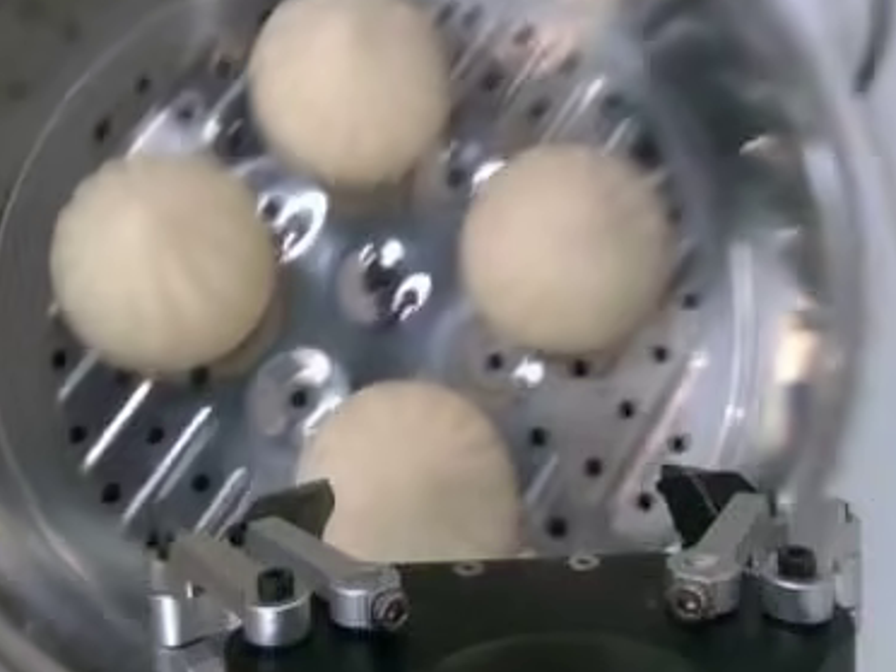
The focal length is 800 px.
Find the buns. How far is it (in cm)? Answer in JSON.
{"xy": [350, 75], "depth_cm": 26.7}
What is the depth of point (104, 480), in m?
0.277
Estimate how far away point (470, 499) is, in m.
0.257
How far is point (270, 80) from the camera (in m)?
0.274
